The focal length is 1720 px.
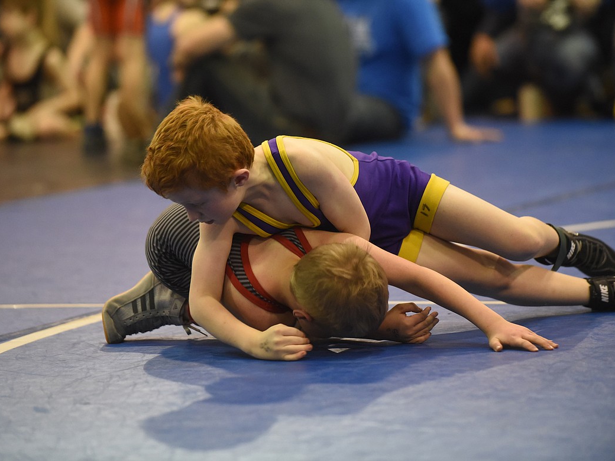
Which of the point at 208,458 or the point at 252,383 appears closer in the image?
the point at 208,458

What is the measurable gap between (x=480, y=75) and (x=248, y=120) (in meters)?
7.24

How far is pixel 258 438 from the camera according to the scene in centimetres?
311

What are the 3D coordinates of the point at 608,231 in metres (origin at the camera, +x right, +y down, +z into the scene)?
(1.15, 0.00, 6.57)

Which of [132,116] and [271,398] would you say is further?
[132,116]

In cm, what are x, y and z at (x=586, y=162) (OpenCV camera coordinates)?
(167, -41, 1028)

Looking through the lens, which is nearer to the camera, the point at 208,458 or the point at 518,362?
the point at 208,458

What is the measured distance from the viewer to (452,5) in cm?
1879

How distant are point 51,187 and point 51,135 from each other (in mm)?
6538

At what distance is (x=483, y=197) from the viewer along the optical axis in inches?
327

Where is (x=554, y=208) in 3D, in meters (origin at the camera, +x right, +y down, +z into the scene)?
(1.10, -0.10, 7.66)

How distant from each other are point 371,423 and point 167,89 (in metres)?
10.1

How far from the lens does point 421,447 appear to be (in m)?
2.98

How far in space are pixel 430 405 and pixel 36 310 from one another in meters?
2.21

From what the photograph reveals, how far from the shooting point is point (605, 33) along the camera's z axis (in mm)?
15603

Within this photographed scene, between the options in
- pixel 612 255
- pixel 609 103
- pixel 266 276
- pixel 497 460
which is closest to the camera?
pixel 497 460

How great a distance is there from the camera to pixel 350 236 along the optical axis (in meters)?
4.25

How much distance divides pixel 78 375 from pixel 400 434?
1.12m

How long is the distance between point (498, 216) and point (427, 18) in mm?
7635

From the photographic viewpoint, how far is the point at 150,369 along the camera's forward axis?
158 inches

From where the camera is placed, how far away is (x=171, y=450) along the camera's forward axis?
305cm

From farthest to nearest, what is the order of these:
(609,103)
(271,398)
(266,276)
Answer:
(609,103) → (266,276) → (271,398)

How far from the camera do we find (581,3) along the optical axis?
14350 mm
